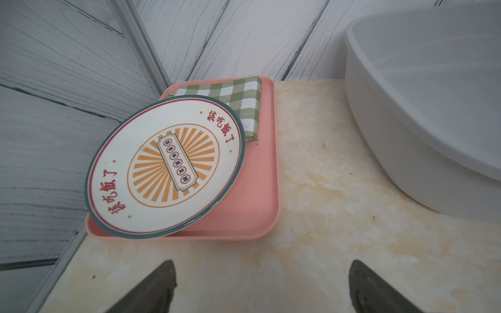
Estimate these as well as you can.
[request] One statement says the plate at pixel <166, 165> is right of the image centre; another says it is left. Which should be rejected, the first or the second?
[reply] the first
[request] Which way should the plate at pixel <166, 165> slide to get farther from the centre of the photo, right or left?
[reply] left
